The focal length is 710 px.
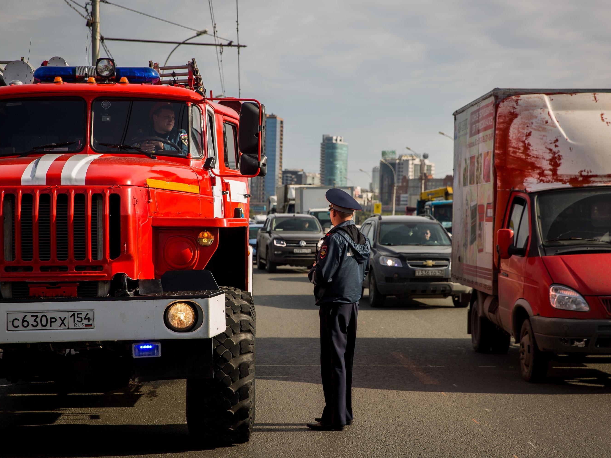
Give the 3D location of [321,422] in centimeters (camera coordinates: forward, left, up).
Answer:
(574, -13, -156)

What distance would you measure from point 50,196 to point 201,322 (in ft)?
4.49

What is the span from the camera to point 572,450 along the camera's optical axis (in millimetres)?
5138

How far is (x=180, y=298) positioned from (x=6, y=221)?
1.35m

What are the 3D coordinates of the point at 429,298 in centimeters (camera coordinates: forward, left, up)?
(1579, -274, -153)

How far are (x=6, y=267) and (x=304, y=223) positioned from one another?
64.0ft

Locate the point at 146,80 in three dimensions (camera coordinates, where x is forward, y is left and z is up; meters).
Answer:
(6.87, 1.53, 1.43)

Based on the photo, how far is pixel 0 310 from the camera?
4408 mm

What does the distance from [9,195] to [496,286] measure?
227 inches

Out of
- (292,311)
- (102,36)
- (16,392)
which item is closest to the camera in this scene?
(16,392)

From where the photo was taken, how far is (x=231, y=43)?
69.4 ft

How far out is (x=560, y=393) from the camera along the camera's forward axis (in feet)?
22.7

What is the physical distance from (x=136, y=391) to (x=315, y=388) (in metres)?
1.77

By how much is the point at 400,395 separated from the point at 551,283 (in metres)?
1.85

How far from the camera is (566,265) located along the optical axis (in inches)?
279

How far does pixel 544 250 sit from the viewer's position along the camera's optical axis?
745 centimetres

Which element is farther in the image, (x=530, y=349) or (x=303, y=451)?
(x=530, y=349)

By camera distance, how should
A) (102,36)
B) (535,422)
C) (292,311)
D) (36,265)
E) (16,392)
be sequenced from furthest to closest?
(102,36), (292,311), (16,392), (535,422), (36,265)

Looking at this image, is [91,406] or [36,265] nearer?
[36,265]

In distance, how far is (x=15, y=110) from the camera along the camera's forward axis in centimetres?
621

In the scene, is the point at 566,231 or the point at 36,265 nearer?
the point at 36,265

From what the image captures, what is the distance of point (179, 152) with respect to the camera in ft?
20.6

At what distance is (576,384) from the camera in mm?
7318
